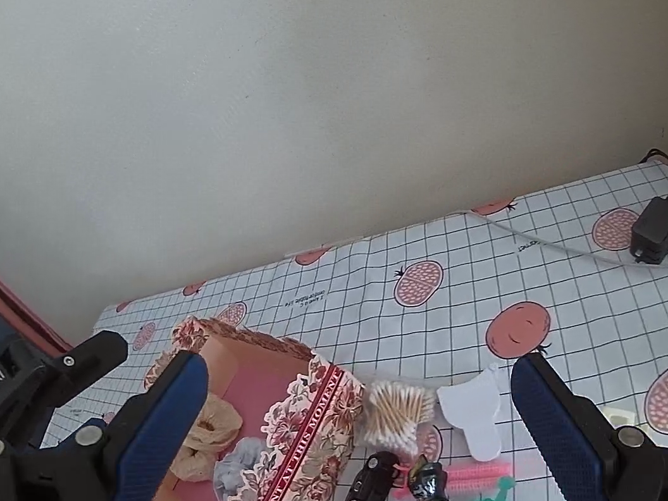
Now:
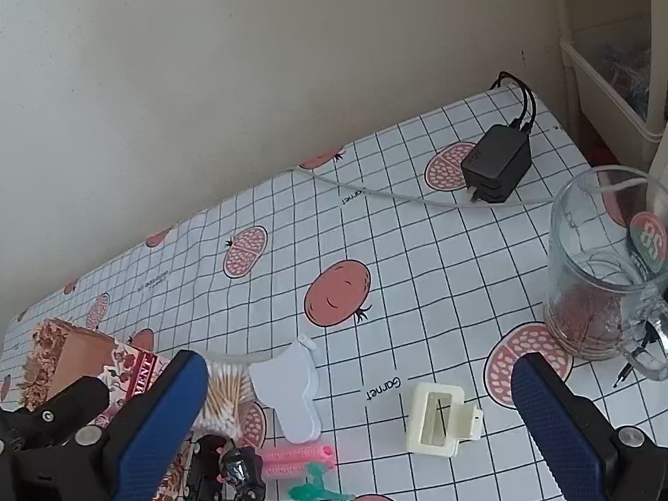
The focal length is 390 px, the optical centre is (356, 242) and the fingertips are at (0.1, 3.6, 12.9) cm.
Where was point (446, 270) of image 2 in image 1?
[615, 318]
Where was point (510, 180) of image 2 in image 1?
[667, 246]
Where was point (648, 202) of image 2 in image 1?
out of view
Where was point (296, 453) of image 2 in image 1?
[477, 470]
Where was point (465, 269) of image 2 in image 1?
[631, 318]
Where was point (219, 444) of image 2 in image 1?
[394, 460]
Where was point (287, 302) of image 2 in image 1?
[468, 334]
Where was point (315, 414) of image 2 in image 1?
[499, 436]
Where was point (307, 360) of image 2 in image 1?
[496, 387]
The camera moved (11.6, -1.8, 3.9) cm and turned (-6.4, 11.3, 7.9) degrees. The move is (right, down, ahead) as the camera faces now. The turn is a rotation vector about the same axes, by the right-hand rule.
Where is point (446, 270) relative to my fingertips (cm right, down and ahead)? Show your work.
In image 1: (615, 318)
Lens distortion: too large to triangulate
Depth by eye ≈ 32.4 cm
Right of the camera = (x - centre x) * depth / focal length = (446 - 356) * 32.4 / 390 = 7.5 cm
Down from the camera = (y - centre y) * depth / focal length = (270 - 242) * 32.4 / 390 = 2.3 cm
From the fingertips = (right, down, depth) - fingertips = (7.5, 2.3, 32.4) - (0.1, 3.6, 12.9) = (7.4, -1.3, 19.5) cm
Between the fingers? no
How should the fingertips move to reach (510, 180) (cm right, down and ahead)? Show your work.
In image 1: (667, 246)
Lens distortion: too large to triangulate
Depth by eye ≈ 32.6 cm
Right of the camera ≈ 13.8 cm
Down from the camera ≈ -5.5 cm
From the fingertips = (right, down, depth) - fingertips = (13.8, -5.5, 32.6) - (0.1, 3.6, 12.9) = (13.7, -9.1, 19.7) cm
Between the fingers? no
